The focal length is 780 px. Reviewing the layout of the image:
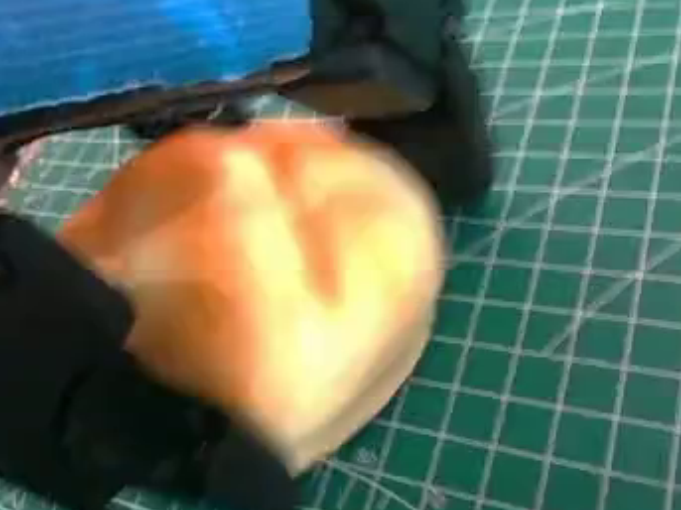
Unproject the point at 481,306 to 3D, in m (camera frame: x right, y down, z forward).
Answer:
(0.027, 0.010, 0.156)

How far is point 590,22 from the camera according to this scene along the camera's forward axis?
188mm

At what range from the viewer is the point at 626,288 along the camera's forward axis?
146 mm

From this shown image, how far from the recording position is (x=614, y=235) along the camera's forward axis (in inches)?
6.03

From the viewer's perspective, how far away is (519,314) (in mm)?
152

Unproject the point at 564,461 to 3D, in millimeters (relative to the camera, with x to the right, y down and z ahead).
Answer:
(37, 34, 133)

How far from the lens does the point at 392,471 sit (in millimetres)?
143

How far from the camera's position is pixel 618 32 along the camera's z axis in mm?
183

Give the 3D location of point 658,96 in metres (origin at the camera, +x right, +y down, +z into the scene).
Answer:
(0.068, -0.034, 0.168)

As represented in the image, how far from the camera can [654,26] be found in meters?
0.180

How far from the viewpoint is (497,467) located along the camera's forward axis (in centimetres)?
13.7

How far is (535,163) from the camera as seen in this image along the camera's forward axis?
0.170 meters
